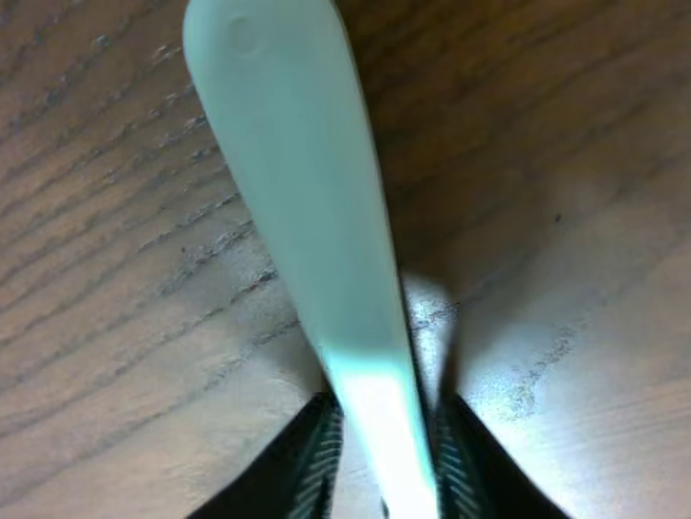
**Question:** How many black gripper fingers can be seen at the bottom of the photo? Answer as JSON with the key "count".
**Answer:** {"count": 2}

**Question:** How far from the camera would you say the white plastic utensil seen at [295, 188] is in mm?
**Answer:** about 72 mm

**Question:** I need the actual distance from the spot at [323, 469] to the white plastic utensil seen at [295, 188], not the on-screen one. [mm]
**Answer:** about 54 mm

**Question:** Give the depth of the spot at [254, 407] relative to the camera. [mm]
**Answer:** about 102 mm

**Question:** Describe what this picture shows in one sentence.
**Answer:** A long, pale, smooth object with a rounded end, like a utensil handle, runs down between black ridged gripper fingers over a brown wood-grain surface.

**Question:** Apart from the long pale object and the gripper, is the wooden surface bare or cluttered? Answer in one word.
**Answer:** Bare

**Question:** For this image, determine the depth of the spot at [631, 411]. [mm]
**Answer:** about 92 mm

